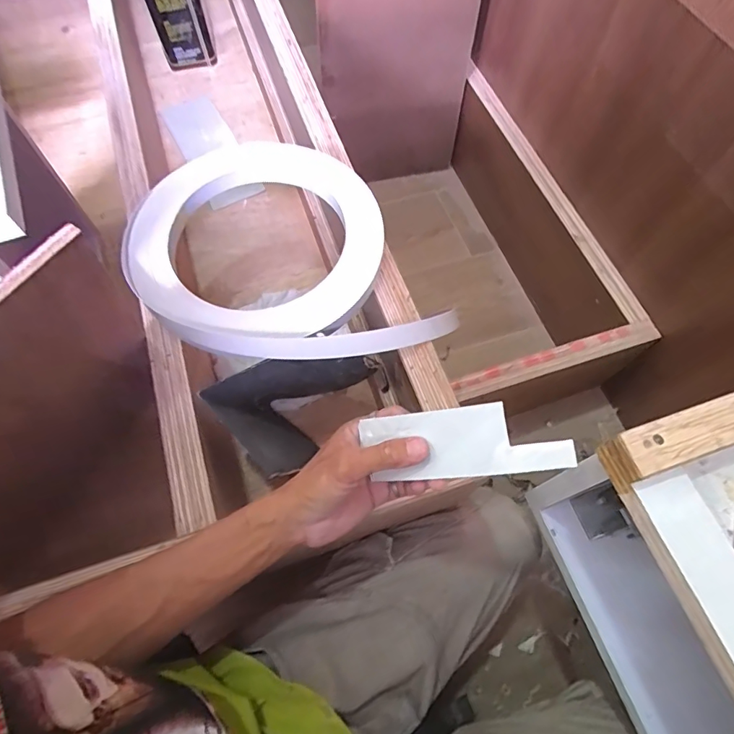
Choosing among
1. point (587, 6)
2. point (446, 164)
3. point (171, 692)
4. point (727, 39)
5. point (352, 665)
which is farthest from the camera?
point (446, 164)

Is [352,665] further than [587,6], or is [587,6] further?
[587,6]

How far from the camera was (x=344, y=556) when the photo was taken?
1.769 ft

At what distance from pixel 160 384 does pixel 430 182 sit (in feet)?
2.965

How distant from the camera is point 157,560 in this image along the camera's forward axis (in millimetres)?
355

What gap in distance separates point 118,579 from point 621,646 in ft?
1.488

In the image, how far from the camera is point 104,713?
9.72 inches

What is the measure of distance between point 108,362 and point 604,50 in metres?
0.794

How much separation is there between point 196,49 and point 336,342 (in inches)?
31.75

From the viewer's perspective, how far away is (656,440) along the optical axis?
30.8 cm

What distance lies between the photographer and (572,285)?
31.94 inches

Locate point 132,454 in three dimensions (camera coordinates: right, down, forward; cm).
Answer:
(-30.4, 11.3, 61.3)

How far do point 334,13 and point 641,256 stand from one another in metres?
0.679

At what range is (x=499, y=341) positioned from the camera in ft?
3.153

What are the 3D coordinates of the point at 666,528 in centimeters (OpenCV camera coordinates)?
(19.3, 10.4, 30.5)

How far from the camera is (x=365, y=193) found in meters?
0.532

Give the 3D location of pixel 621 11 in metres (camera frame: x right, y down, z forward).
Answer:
(0.349, -0.486, 0.648)

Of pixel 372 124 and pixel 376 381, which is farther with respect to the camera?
pixel 372 124

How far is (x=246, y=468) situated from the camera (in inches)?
22.69

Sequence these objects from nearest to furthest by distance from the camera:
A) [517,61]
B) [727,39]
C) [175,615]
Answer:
1. [175,615]
2. [727,39]
3. [517,61]

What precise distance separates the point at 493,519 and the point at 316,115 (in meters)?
0.558

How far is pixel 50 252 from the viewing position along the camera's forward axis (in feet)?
0.974

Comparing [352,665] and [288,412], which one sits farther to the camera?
[288,412]
